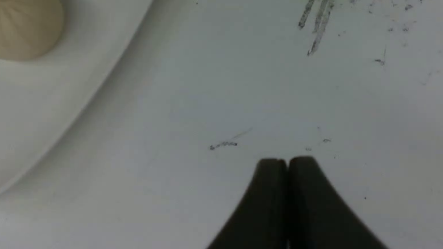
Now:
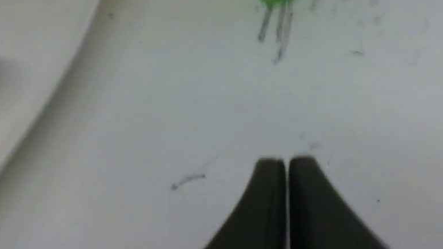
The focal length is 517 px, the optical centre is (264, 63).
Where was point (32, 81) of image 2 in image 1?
[104, 23]
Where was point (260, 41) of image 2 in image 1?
[300, 28]
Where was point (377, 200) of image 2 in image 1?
[363, 194]
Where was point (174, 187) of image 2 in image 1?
[211, 148]
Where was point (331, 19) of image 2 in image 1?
[366, 13]
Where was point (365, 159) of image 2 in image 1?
[363, 157]
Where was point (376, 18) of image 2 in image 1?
[406, 21]
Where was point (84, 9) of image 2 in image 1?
out of view
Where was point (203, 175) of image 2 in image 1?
[235, 143]
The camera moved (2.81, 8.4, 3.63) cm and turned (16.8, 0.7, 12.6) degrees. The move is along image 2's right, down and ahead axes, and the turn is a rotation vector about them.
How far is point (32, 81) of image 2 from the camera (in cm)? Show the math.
Same point in image 1: (104, 23)
Lens distortion: small
With the camera's turn undone = (104, 23) rotated by (-16.8, -0.7, -12.6) degrees = (104, 214)
Disparity in y = 214 - 81 = 133 px
Pixels from centre = 214 - 63 = 151 px
Depth = (focal length * move down - pixels from centre * move ahead) / disparity = (517 * 8.4 - 151 * 3.63) / 133 = (4342.8 - 548.13) / 133 = 3794.67 / 133 = 28.5 cm
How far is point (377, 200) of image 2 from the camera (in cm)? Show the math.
Same point in image 1: (363, 194)
Lens distortion: small
With the camera's turn undone = (363, 194) rotated by (-16.8, -0.7, -12.6) degrees = (415, 343)
Disparity in y = 343 - 200 = 143 px
Pixels from centre = 343 - 63 = 280 px
Depth = (focal length * move down - pixels from centre * move ahead) / disparity = (517 * 8.4 - 280 * 3.63) / 143 = (4342.8 - 1016.4) / 143 = 3326.4 / 143 = 23.3 cm
